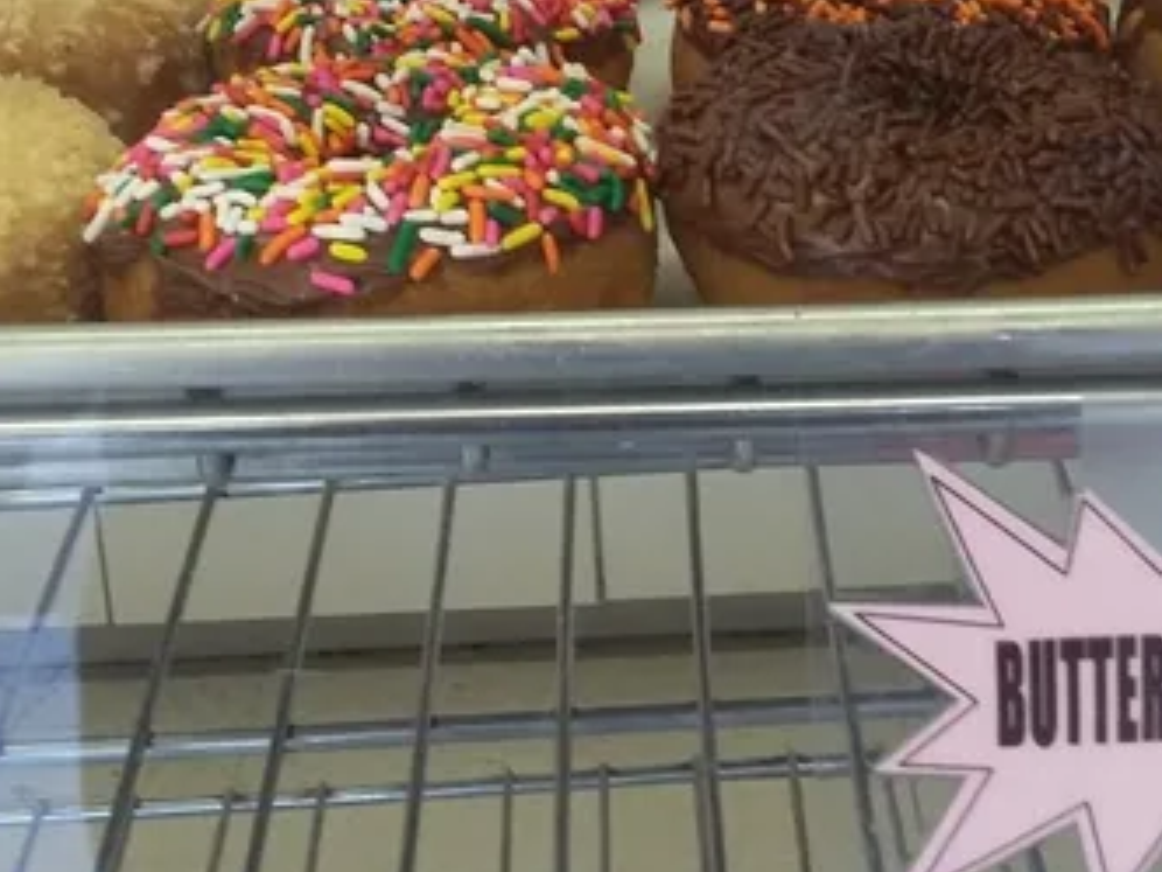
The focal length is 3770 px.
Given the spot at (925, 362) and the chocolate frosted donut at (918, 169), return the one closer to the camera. spot at (925, 362)
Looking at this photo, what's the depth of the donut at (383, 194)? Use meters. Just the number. 0.650
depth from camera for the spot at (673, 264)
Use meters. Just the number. 0.695
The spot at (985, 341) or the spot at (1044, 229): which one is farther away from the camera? spot at (1044, 229)
